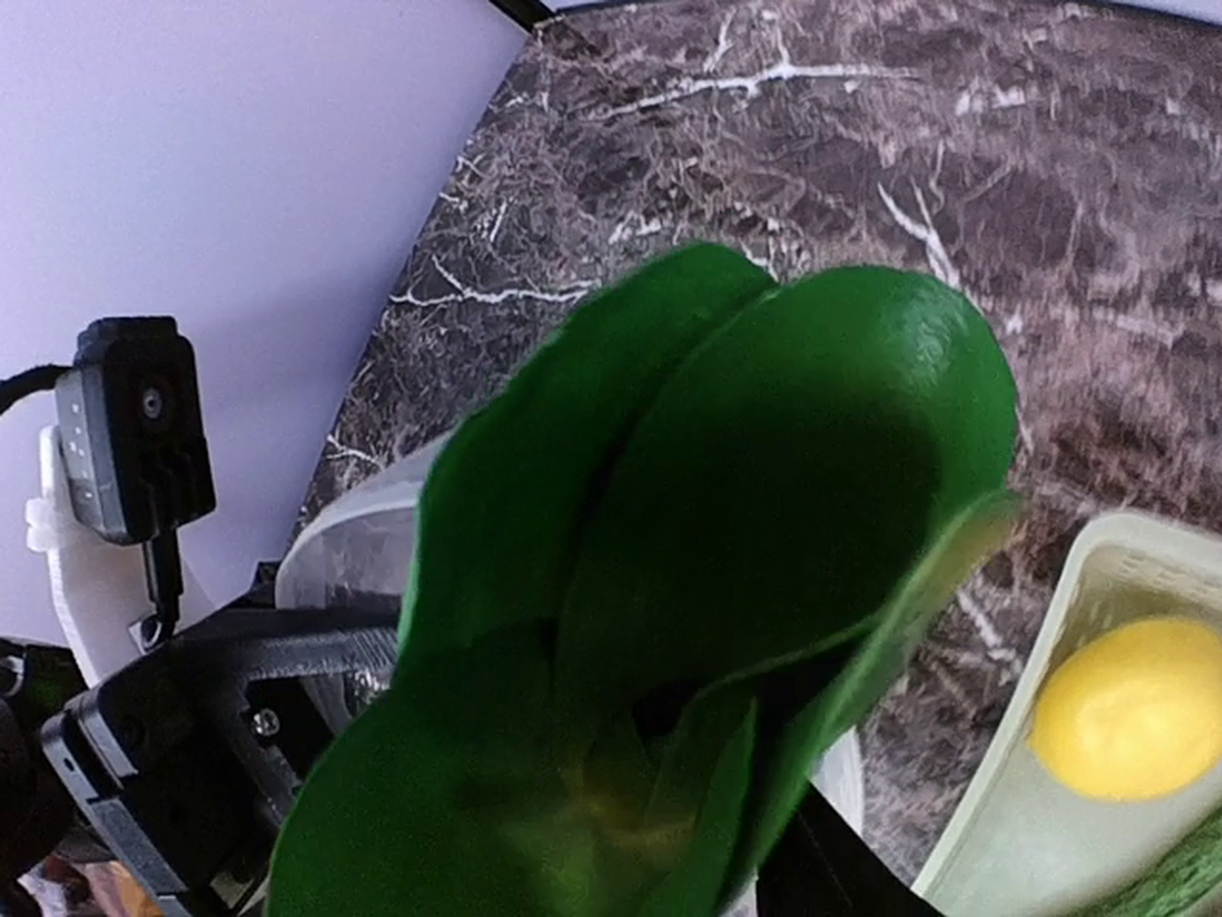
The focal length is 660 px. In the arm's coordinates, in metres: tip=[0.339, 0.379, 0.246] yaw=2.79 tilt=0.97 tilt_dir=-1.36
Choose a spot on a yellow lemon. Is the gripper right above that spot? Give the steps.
Yellow lemon: pixel (1127, 726)
Spot straight below the gripper: (904, 700)
Gap right in the image ≈ 0.095 m
Gap up in the image ≈ -0.016 m
Image right, in the arm's axes = (cos(yaw), sin(yaw)) = (cos(2.79), sin(2.79)) = (-0.939, 0.344)
Image up, in the arm's axes = (-sin(yaw), cos(yaw)) = (-0.344, -0.939)
Move = gap right × image right + gap up × image up = 0.095 × (-0.939, 0.344) + (-0.016) × (-0.344, -0.939) = (-0.084, 0.048) m
New position = tip + move = (0.339, 0.379) + (-0.084, 0.048) = (0.255, 0.427) m
Length of the move = √((-0.084)² + 0.048²) = 0.097 m
Lined up (within 0.02 m)? 0.097 ≥ 0.02, so no
